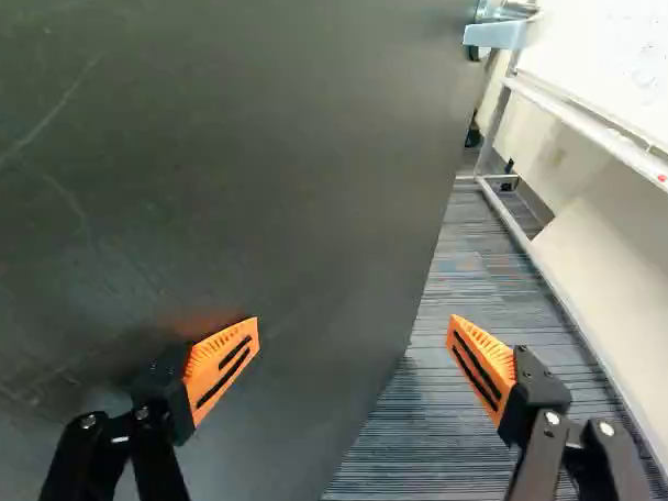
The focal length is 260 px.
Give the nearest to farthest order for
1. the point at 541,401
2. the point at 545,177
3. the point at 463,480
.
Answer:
the point at 541,401, the point at 463,480, the point at 545,177

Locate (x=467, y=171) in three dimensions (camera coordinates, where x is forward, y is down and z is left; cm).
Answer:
(204.6, -61.6, -104.4)

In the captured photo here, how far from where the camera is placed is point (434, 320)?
113.2 cm

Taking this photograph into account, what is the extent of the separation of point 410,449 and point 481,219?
4.432 ft

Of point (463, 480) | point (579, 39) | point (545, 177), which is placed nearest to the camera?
point (463, 480)

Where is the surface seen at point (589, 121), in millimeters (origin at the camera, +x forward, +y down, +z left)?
(890, -454, -895)

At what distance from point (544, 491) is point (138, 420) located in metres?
0.14

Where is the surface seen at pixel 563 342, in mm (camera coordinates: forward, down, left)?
(1010, 375, -938)

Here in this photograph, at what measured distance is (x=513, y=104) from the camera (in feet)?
5.95

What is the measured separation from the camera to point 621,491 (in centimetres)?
6.9

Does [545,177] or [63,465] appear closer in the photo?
[63,465]

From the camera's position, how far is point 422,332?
3.587ft

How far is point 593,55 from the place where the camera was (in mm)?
873

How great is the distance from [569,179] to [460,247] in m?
0.63

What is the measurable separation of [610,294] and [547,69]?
96.9cm

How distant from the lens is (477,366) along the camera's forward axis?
13.5 cm

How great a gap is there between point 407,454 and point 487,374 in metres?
0.90

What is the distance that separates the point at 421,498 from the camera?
710mm

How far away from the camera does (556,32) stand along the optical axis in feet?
3.44

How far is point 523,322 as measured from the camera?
1.09 metres

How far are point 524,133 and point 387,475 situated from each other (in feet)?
6.70

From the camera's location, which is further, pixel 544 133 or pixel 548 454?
pixel 544 133

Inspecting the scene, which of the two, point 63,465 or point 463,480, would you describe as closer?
point 63,465
